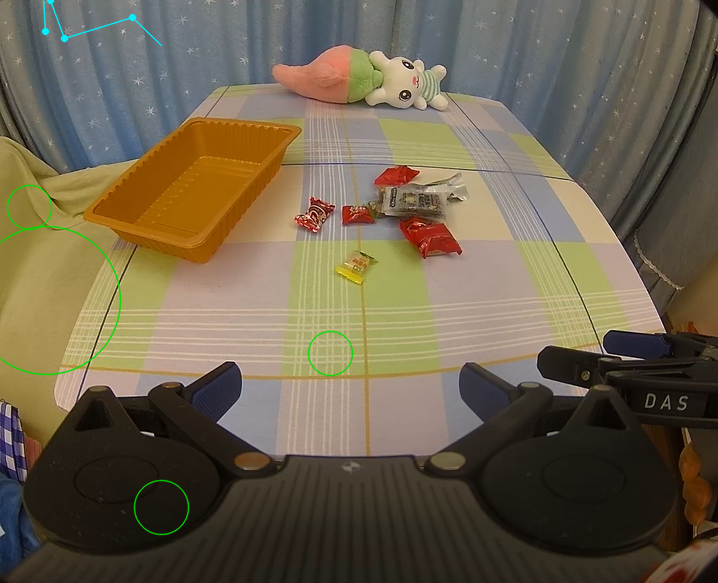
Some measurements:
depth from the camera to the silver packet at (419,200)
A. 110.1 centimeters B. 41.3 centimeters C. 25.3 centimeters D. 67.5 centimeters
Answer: B
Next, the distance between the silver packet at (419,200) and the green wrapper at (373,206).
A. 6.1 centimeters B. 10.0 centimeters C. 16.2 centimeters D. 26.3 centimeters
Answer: A
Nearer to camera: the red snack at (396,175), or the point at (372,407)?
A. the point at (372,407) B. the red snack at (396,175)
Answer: A
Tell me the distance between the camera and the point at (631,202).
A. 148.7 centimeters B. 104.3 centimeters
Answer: B
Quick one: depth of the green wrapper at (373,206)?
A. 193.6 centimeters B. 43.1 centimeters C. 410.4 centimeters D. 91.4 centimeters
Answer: B
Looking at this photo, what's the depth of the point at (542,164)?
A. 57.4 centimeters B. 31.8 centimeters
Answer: A
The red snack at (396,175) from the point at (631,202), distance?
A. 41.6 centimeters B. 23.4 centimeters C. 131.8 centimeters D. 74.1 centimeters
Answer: C
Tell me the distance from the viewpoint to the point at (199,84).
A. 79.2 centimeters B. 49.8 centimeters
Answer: A
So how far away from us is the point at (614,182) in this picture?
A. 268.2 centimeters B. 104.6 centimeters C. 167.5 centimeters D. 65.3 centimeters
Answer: B
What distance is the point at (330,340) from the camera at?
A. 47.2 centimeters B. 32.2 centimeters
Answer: B
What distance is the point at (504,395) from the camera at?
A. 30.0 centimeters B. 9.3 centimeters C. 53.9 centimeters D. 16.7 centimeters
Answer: B
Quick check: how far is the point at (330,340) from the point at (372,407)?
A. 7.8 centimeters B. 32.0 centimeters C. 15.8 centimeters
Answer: A
